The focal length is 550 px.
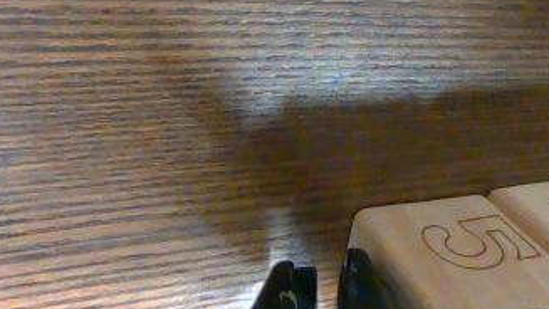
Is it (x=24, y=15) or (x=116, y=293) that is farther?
(x=116, y=293)

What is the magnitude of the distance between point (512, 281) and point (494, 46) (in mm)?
40

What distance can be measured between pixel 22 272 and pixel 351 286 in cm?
5.1

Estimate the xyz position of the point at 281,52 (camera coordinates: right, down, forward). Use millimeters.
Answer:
(1, -16, 83)

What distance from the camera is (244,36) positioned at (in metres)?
0.08

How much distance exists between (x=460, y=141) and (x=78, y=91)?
6.9cm

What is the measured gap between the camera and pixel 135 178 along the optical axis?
3.42 inches

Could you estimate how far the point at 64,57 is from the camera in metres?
0.07

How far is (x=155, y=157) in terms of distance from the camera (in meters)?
0.09

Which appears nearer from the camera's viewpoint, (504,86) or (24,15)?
(24,15)

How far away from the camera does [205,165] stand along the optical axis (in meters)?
0.09

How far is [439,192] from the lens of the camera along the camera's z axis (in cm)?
10.8

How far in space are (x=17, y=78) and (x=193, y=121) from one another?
0.03 meters

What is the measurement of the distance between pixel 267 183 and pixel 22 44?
44 millimetres

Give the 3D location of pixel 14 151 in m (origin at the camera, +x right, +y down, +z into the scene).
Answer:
(-0.037, -0.001, 0.079)

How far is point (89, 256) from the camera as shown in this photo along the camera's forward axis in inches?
3.61

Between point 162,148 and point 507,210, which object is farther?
point 507,210

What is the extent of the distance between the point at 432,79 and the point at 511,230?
32 millimetres

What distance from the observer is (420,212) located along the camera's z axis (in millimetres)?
104

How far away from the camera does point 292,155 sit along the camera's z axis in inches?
3.67

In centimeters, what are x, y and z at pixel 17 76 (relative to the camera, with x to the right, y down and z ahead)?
(-3.4, -1.1, 7.4)
